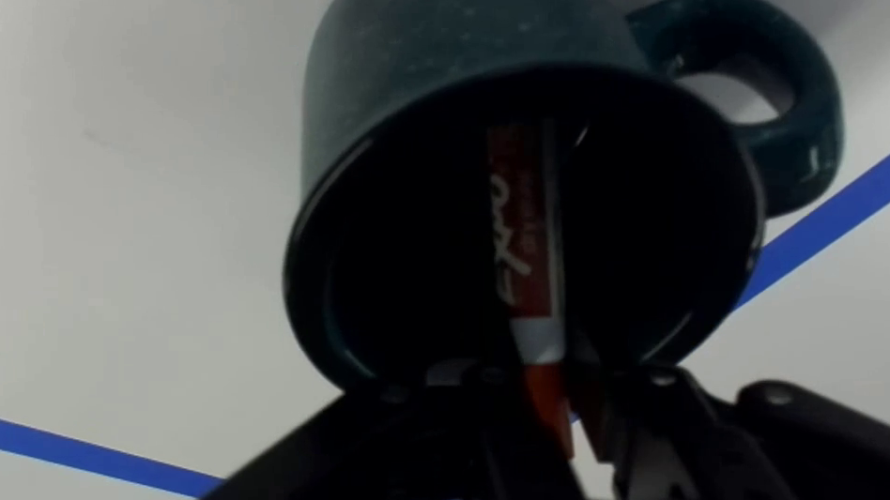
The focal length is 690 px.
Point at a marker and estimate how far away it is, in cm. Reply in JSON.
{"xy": [529, 250], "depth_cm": 15.6}
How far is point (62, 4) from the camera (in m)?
0.184
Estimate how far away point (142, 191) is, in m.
0.229
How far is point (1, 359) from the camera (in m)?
0.278
